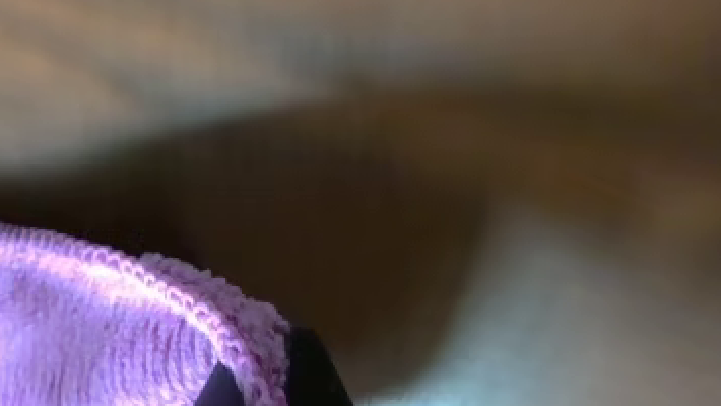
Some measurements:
Q: Depth reading at the spot at pixel (x=155, y=264)?
A) 1324 mm
B) 623 mm
C) 293 mm
D) 138 mm
A: D)
Q: Depth reading at the spot at pixel (x=200, y=262)?
A) 256 mm
B) 78 mm
C) 142 mm
D) 463 mm
A: C)
Q: Depth reading at the spot at pixel (x=108, y=396)?
A) 205 mm
B) 97 mm
C) 141 mm
D) 67 mm
A: C)
Q: Depth reading at the spot at pixel (x=82, y=201)?
A) 149 mm
B) 300 mm
A: A)
